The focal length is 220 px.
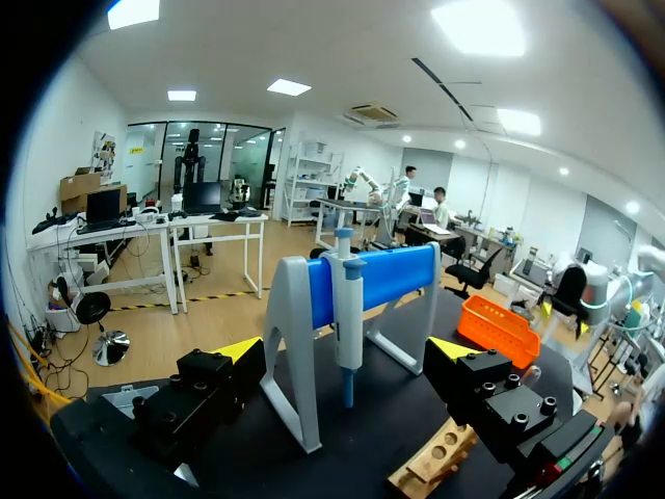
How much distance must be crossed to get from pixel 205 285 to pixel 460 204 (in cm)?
558.8

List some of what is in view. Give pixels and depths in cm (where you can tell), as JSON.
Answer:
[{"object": "pipette", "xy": [348, 313], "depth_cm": 20.2}, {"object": "orange bin", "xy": [504, 327]}]

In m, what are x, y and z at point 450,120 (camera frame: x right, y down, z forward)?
(1.845, -2.419, 2.911)

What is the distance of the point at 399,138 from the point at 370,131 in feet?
2.829

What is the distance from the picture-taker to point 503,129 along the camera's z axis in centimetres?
237.6

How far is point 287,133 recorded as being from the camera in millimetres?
4161

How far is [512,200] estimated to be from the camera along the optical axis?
3735 millimetres

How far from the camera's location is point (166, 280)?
4.079 ft

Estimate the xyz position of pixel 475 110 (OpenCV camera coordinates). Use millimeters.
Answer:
(1898, -2154, 2200)

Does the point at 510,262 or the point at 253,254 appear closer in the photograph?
the point at 253,254

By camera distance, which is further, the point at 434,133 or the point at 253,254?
the point at 434,133

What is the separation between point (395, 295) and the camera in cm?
29.8

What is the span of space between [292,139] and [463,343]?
476.4 cm

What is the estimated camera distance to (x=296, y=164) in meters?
4.045

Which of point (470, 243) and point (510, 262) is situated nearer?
point (510, 262)

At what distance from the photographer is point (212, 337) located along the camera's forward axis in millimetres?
1300

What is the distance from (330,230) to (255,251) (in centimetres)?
204.2

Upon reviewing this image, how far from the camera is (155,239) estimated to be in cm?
256.1
